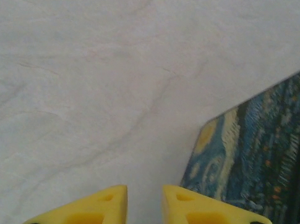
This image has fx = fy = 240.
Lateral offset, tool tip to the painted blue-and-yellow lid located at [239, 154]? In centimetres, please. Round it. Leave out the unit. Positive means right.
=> 8
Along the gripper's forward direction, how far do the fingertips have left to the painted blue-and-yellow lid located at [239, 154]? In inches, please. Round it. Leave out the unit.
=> 4
